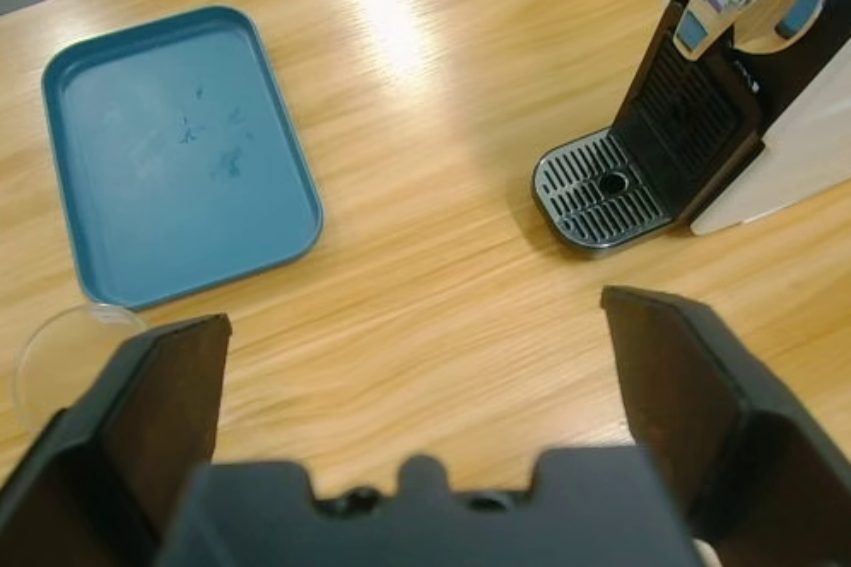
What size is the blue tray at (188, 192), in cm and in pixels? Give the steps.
Actual span: about 17.0 cm
Opposite edges: (61, 189), (289, 121)
Span in the image = sqrt((289 - 61)^2 + (189 - 121)^2) = 238 px
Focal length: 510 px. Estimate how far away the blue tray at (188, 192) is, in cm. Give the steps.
Distance = focal length * actual span / span in the image = 510 * 17.0 / 238 = 36.4 cm
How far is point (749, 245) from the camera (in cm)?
36.0
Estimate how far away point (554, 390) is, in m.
0.330
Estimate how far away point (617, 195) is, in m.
0.345
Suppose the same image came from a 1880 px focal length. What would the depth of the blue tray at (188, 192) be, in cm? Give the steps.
Distance = focal length * actual span / span in the image = 1880 * 17.0 / 238 = 134.3 cm
